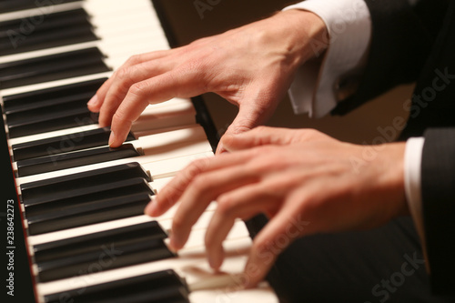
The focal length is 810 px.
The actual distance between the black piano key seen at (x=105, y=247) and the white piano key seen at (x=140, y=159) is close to 102 mm.
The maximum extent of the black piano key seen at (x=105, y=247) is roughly 87 mm.
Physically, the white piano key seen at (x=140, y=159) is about 149 mm in length.
